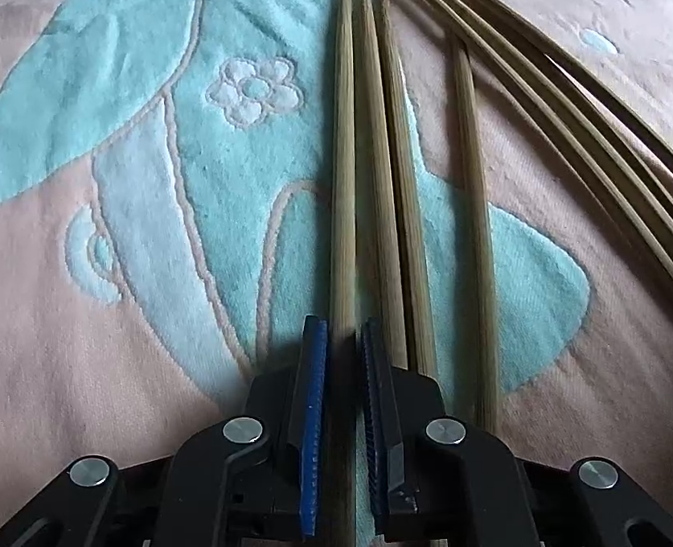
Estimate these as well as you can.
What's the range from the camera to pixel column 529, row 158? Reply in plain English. Pixel column 529, row 158 sits about 0.166 m away.
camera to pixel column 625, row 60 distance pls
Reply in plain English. Roughly 0.199 m.
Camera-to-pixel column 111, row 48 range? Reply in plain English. It's about 0.190 m away.
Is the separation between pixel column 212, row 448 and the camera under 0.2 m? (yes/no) Yes
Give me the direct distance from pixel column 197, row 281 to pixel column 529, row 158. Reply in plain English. Approximately 0.121 m.
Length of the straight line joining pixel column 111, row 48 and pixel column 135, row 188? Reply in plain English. ~0.087 m
